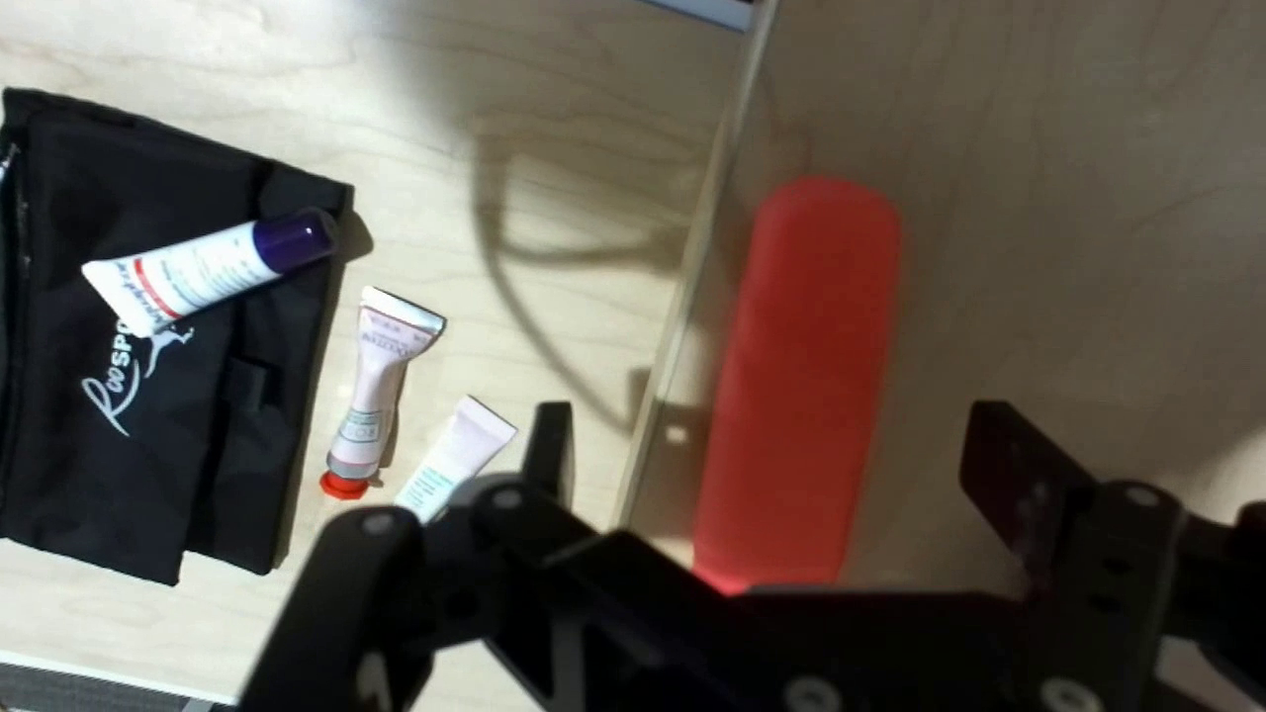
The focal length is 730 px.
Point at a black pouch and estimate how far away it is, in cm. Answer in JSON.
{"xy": [187, 426], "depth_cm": 26.7}
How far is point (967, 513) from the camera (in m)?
0.211
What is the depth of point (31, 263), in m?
0.233
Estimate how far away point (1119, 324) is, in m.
0.190
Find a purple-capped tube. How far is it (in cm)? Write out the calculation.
Pixel: (203, 270)
Endpoints: (107, 302), (336, 245)
Size in pixels = √((336 - 107)² + (302 - 245)²) = 236 px
Real size ≈ 8.2 cm
Depth = focal length × real size / size in pixels = 730 × 8.2 / 236 = 25.4 cm
